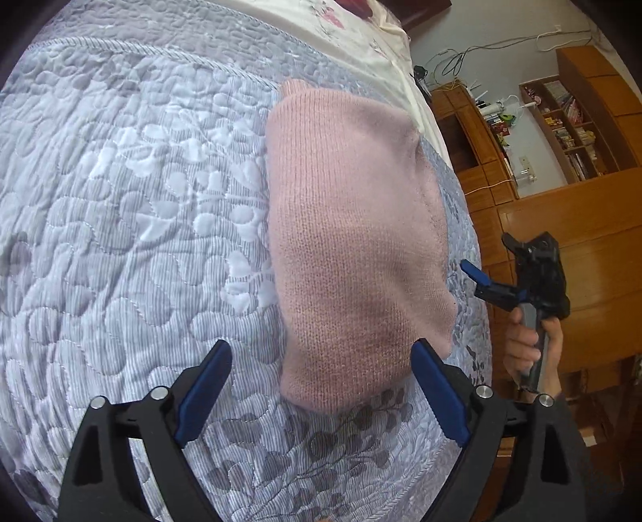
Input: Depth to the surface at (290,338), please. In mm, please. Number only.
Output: 137
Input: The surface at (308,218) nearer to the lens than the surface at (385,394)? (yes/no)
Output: yes
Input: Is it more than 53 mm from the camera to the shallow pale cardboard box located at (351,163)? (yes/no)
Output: not in this picture
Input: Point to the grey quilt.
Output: (133,224)
